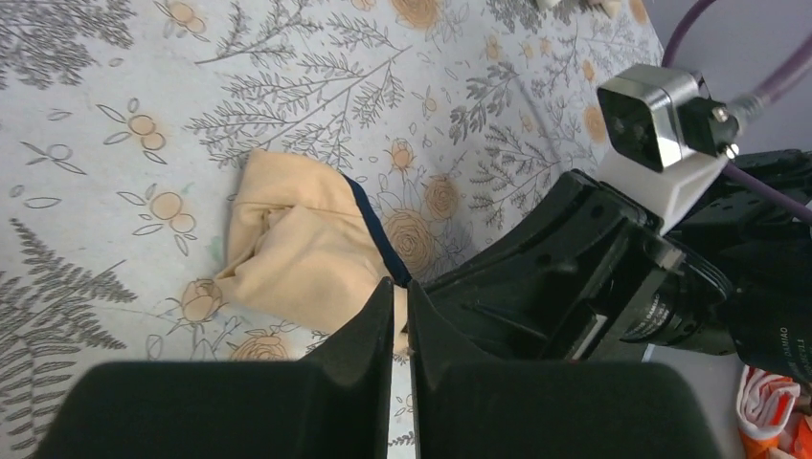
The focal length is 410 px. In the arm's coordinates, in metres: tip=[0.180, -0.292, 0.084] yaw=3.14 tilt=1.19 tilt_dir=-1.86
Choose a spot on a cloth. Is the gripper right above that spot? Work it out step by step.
Cloth: pixel (303, 273)
Where the gripper would land: (316, 297)
Gap right in the picture: about -0.020 m
Gap up in the picture: about 0.007 m
Picture right, in the arm's axes = (cos(yaw), sin(yaw)) = (cos(3.14), sin(3.14)) = (-1.000, 0.002)
Picture up, in the arm's axes = (-sin(yaw), cos(yaw)) = (-0.002, -1.000)
Move = gap right * picture right + gap up * picture up = -0.020 * (-1.000, 0.002) + 0.007 * (-0.002, -1.000) = (0.020, -0.007) m
Goal = tip + move = (0.180, -0.292) + (0.020, -0.007) = (0.200, -0.299) m
Distance to move = sqrt(0.020^2 + (-0.007)^2) = 0.021 m
Lined up (within 0.02 m)? 0.021 >= 0.02, so no
